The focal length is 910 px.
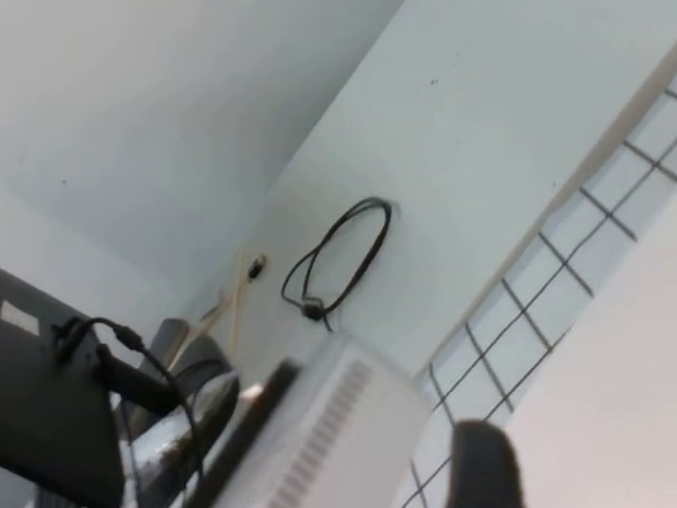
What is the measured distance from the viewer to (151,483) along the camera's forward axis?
879mm

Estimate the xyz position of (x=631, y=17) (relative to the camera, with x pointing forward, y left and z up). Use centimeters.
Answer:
(64.2, -20.5, 16.6)

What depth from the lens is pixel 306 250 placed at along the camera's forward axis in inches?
36.44

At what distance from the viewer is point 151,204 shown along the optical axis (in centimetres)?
133.8

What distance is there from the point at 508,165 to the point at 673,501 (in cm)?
32.4

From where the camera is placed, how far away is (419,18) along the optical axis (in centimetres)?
101.6

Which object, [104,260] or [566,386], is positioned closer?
[566,386]

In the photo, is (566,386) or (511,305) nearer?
(566,386)

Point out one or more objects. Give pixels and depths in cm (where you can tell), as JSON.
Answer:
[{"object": "looped black cable", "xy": [347, 255]}, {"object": "white ribbed box", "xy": [303, 471], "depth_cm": 15.0}, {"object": "white wall", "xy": [137, 29], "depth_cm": 123.6}]

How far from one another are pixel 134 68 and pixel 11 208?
0.270 m

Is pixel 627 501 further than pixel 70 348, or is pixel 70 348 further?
pixel 70 348

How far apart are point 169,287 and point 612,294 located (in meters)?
0.977

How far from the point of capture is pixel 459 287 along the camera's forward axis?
2.112ft

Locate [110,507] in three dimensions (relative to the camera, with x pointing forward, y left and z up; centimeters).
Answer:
(70.6, 17.4, -19.3)

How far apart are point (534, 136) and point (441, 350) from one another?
17.4 centimetres

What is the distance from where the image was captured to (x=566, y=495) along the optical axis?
458 millimetres

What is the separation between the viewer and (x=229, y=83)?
1.287 meters

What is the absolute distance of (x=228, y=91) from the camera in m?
1.290
